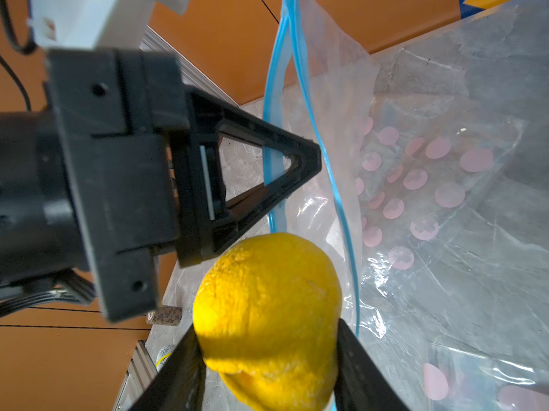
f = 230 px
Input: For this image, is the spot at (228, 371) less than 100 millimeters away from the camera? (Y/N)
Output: Y
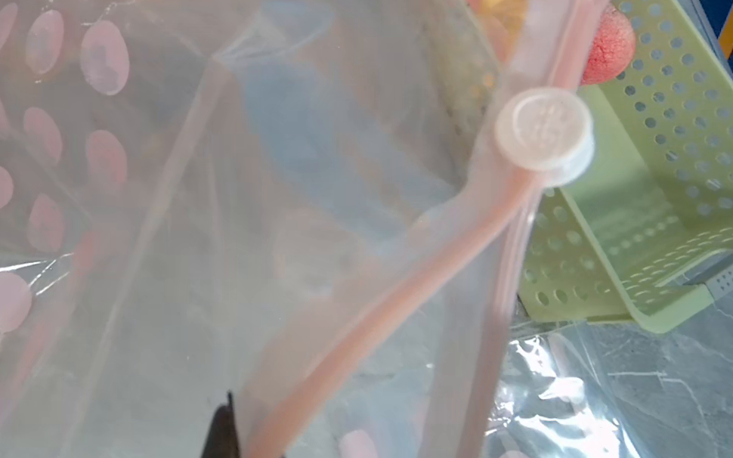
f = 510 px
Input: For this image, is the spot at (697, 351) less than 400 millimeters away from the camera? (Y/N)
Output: N
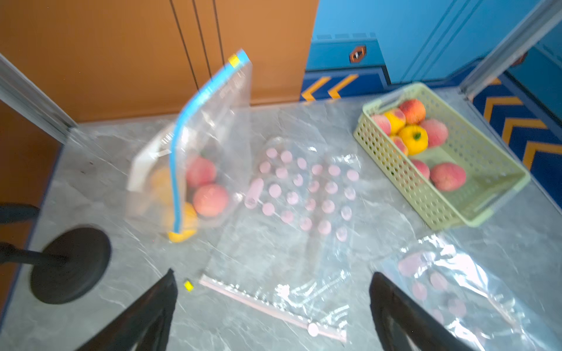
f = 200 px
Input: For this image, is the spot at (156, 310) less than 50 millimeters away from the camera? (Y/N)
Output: N
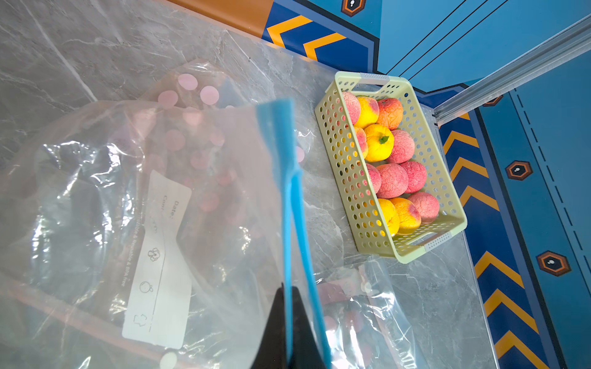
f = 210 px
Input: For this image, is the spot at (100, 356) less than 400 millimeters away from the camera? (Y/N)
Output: Y
